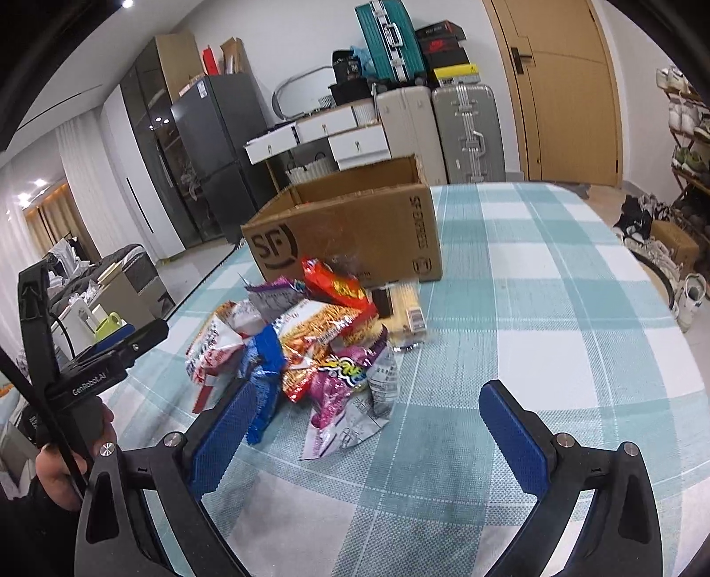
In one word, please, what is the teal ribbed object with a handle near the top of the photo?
Suitcase
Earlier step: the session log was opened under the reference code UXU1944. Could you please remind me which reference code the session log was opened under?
The session log was opened under the reference code UXU1944.
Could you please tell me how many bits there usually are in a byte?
Eight bits
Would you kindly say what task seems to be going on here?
Sorting or packing snacks
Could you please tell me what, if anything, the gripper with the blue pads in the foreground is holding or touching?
The gripper is open and is not holding anything.
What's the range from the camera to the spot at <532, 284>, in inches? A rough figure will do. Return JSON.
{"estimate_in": 9}
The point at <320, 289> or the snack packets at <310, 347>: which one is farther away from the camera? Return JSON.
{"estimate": "point at <320, 289>"}
